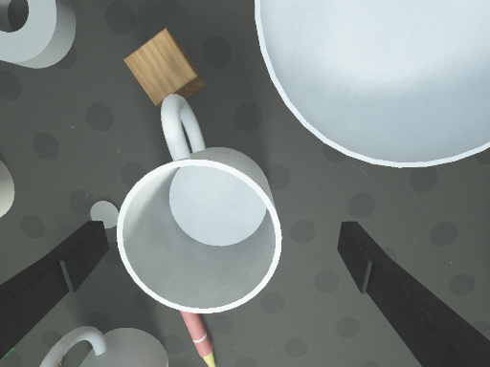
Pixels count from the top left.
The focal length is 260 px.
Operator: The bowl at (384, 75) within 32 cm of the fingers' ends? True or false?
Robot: True
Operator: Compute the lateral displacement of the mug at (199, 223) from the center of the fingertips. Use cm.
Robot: left: 3
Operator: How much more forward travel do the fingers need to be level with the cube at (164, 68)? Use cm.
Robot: 8
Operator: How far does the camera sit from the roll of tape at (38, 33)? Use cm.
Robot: 17
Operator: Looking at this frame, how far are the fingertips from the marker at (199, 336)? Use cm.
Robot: 16
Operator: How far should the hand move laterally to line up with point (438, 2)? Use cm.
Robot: right: 14
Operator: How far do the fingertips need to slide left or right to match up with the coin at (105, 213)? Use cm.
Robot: left: 11
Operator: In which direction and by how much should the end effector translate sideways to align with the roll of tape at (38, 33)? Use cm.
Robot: left: 13
